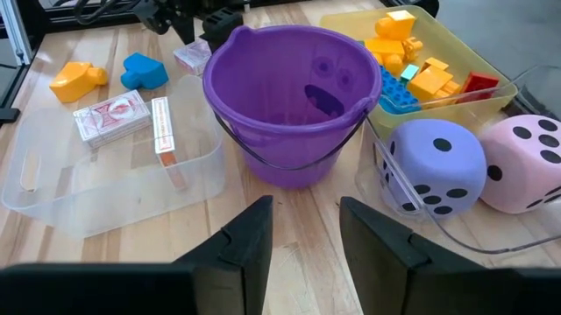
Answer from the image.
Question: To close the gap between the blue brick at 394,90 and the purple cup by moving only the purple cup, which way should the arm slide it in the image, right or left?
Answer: right

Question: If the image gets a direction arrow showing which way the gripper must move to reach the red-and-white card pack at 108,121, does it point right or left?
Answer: left

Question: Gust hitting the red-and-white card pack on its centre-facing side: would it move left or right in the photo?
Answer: left

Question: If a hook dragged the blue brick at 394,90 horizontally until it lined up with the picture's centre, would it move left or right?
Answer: left

